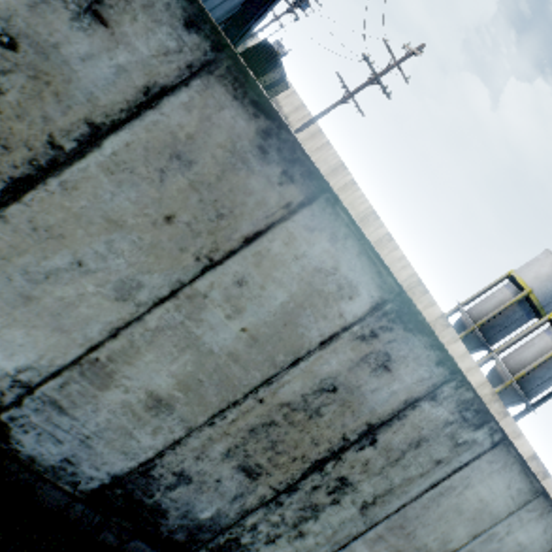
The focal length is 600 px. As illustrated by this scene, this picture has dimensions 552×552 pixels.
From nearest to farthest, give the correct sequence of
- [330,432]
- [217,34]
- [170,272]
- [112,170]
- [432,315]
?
1. [217,34]
2. [112,170]
3. [170,272]
4. [330,432]
5. [432,315]

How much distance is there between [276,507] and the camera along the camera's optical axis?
249 inches

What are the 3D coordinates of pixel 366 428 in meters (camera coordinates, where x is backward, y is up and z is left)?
(-5.97, -1.49, -0.92)

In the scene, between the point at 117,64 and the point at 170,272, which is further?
the point at 170,272

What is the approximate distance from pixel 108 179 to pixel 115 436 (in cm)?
233

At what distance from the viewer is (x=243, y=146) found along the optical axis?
4.37 metres

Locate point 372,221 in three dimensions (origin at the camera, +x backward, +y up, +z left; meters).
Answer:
(-46.57, 4.36, -7.70)

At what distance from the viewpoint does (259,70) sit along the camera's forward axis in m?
62.4

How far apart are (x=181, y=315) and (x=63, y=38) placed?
2167mm

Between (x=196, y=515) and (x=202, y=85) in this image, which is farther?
(x=196, y=515)

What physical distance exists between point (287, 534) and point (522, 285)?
37.9 m

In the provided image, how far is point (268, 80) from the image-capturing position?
2562 inches

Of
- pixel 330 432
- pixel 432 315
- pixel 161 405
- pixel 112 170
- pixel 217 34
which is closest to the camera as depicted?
pixel 217 34

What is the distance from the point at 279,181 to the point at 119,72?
1.29 meters

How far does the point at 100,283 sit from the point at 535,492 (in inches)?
216

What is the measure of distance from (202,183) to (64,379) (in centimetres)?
196

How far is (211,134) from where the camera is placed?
430 centimetres

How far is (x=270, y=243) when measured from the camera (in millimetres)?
4796

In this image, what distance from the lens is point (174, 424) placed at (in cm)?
558

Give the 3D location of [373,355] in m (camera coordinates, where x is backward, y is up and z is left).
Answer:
(-5.51, -0.71, -0.92)

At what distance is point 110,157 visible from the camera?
4306 mm

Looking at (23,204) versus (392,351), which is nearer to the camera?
(23,204)

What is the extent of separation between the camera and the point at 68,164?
4.30 metres
